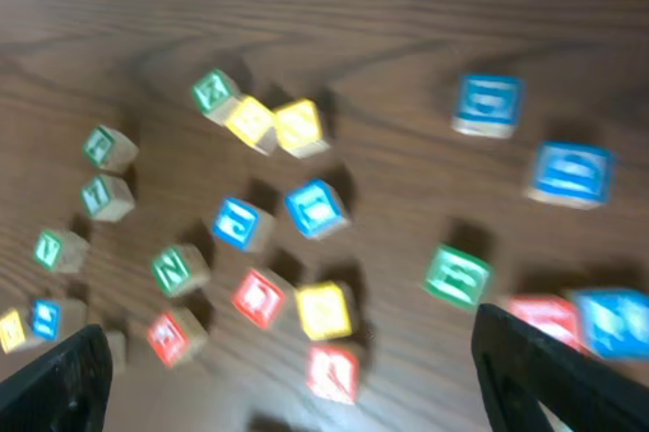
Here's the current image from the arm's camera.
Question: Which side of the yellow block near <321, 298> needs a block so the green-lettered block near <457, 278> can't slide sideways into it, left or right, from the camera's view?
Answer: Right

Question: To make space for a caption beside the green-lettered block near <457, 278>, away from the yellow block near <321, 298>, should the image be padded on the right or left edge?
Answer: Right

